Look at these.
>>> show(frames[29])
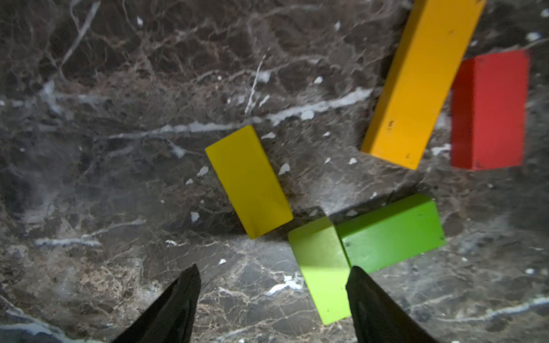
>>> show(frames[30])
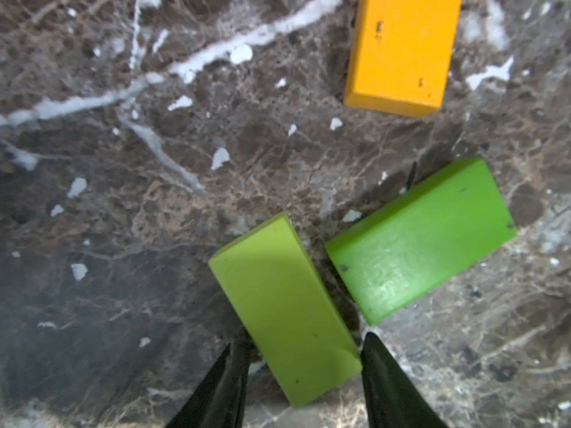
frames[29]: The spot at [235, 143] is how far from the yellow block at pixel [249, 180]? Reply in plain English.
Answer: Measured in 3D, the distance from the yellow block at pixel [249, 180] to the spot at [235, 143] is 0.9 inches.
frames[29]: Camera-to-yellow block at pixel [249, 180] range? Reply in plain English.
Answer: The yellow block at pixel [249, 180] lies at roughly 4.5 inches from the camera.
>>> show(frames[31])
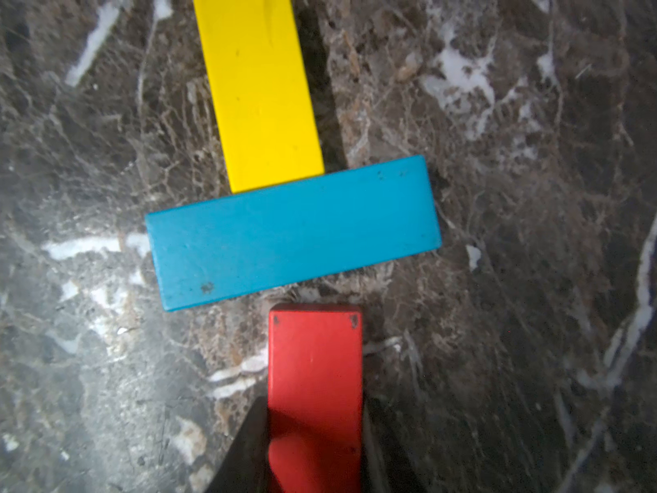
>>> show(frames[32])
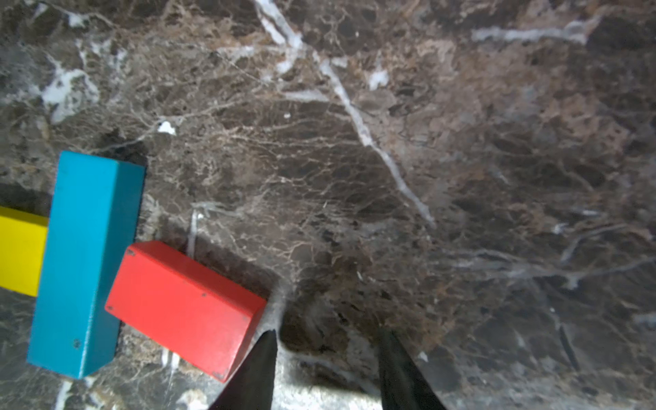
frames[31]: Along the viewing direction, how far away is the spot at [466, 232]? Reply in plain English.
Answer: The estimated depth of the spot at [466, 232] from the camera is 4.3 inches.
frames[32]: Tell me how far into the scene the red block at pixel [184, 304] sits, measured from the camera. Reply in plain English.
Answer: Measured from the camera, the red block at pixel [184, 304] is 3.6 inches away.
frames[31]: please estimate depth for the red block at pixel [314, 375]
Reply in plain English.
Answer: Judging by eye, the red block at pixel [314, 375] is 3.3 inches from the camera.
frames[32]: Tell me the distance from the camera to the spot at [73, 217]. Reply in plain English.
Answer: Relative to the camera, the spot at [73, 217] sits at a depth of 3.9 inches.
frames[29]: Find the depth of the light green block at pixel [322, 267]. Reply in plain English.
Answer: The camera sees the light green block at pixel [322, 267] at a depth of 4.8 inches.
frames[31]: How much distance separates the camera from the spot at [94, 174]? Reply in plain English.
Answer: The range from the camera to the spot at [94, 174] is 3.6 inches.
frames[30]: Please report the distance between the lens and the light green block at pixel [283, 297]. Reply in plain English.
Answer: The depth at the light green block at pixel [283, 297] is 3.3 inches.
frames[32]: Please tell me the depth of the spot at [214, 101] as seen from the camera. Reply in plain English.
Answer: Looking through the camera, the spot at [214, 101] is about 4.2 inches away.
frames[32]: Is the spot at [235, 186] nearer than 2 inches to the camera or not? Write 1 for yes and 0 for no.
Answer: 0
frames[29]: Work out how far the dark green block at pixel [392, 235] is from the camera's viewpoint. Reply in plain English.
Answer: Along the camera's viewing axis, the dark green block at pixel [392, 235] is 4.6 inches out.
